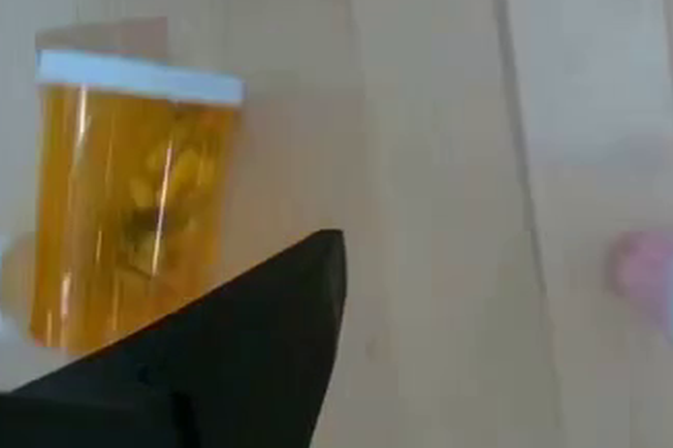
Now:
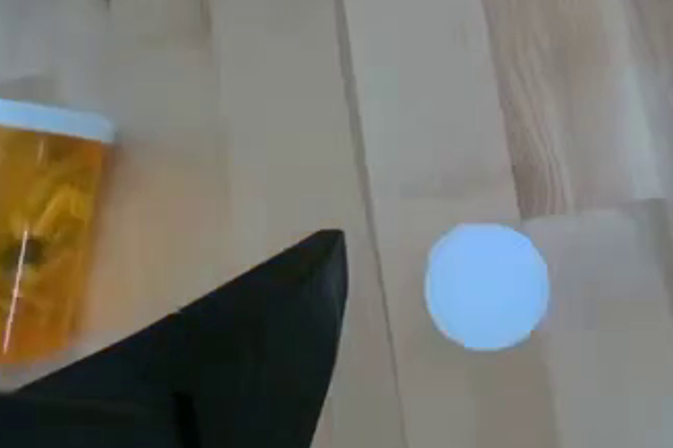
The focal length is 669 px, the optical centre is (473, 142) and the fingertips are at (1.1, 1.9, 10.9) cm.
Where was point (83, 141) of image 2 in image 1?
[208, 105]
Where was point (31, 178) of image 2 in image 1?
[153, 142]
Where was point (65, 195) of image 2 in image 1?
[189, 161]
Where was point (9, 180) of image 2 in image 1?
[129, 145]
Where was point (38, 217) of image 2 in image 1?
[161, 186]
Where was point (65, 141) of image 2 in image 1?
[188, 106]
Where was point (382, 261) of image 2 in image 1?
[540, 239]
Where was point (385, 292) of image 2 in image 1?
[542, 272]
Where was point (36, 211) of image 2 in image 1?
[158, 178]
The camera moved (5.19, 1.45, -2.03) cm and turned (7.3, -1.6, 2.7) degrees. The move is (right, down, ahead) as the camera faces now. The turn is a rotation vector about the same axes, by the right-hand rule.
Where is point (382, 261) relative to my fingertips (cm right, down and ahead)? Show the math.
Same point in image 1: (540, 239)
Lens distortion: small
Corrected for the turn = (540, 239) rotated by (-7.3, 1.6, -2.7) degrees = (568, 325)
Parallax in x = 568 - 382 = 186 px
Pixels from centre = 568 - 473 = 95 px
Depth = (focal length * move right - pixels from centre * move ahead) / parallax = (669 * 5.19 - 95 * (-2.03)) / 186 = (3472.11 - (-192.85)) / 186 = 3664.96 / 186 = 19.7 cm
Right of the camera = (x - centre x) * depth / focal length = (382 - 473) * 19.7 / 669 = -2.7 cm
Down from the camera = (y - centre y) * depth / focal length = (261 - 142) * 19.7 / 669 = 3.5 cm
Offset = (right, down, depth) - fingertips = (-2.7, 3.5, 19.7) - (1.1, 1.9, 10.9) = (-3.8, 1.6, 8.8) cm
Between the fingers? no
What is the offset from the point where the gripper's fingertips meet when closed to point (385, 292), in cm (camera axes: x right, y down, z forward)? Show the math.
Same point in image 1: (542, 272)
Lens distortion: small
Corrected for the turn = (542, 272) rotated by (-7.3, 1.6, -2.7) degrees = (572, 360)
Parallax in x = 572 - 385 = 187 px
Pixels from centre = 572 - 473 = 99 px
Depth = (focal length * move right - pixels from centre * move ahead) / parallax = (669 * 5.19 - 99 * (-2.03)) / 187 = (3472.11 - (-200.97)) / 187 = 3673.08 / 187 = 19.6 cm
Right of the camera = (x - centre x) * depth / focal length = (385 - 473) * 19.6 / 669 = -2.6 cm
Down from the camera = (y - centre y) * depth / focal length = (292 - 142) * 19.6 / 669 = 4.4 cm
Offset = (right, down, depth) - fingertips = (-2.6, 4.4, 19.6) - (1.1, 1.9, 10.9) = (-3.7, 2.5, 8.7) cm
Between the fingers? no
